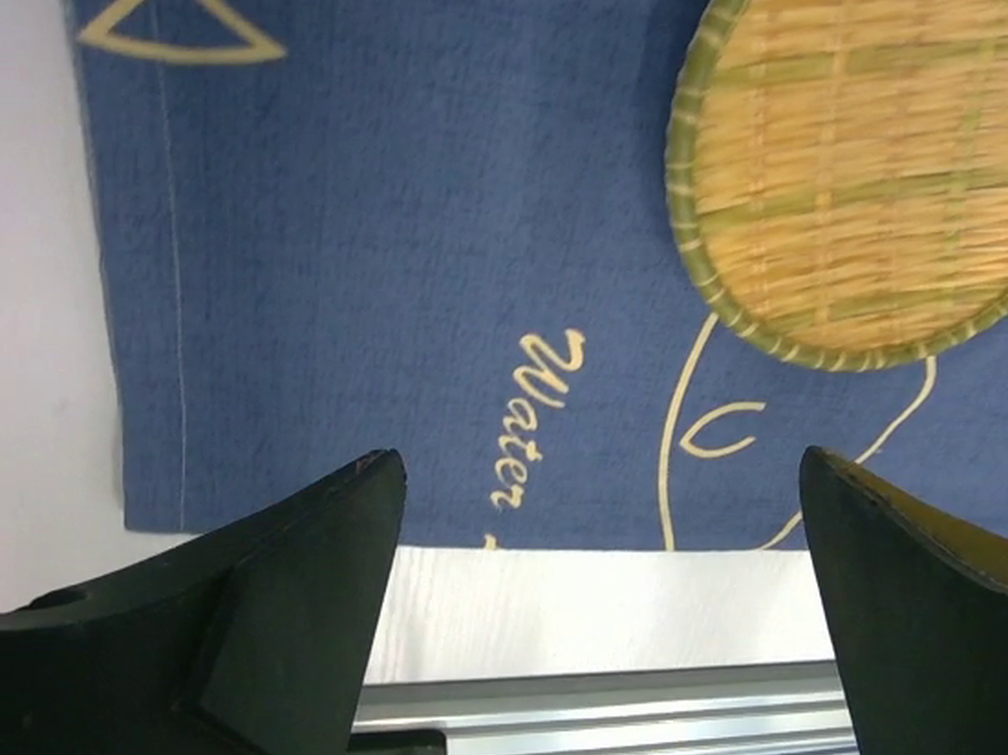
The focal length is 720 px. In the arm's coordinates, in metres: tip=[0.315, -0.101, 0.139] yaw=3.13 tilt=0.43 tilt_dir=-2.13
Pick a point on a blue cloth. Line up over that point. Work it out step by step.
Blue cloth: pixel (385, 218)
Spot straight below the gripper: (523, 265)
Gap right in the image ≈ -0.045 m
Gap up in the image ≈ 0.020 m
Image right, in the arm's axes = (cos(yaw), sin(yaw)) = (cos(3.13), sin(3.13)) = (-1.000, 0.012)
Image up, in the arm's axes = (-sin(yaw), cos(yaw)) = (-0.012, -1.000)
Move = gap right * image right + gap up * image up = -0.045 * (-1.000, 0.012) + 0.020 * (-0.012, -1.000) = (0.045, -0.021) m
Target = tip + move = (0.315, -0.101) + (0.045, -0.021) = (0.360, -0.122) m
Length of the move = sqrt(0.045^2 + (-0.021)^2) = 0.050 m
Lined up already (within 0.02 m)? 0.050 >= 0.02, so no
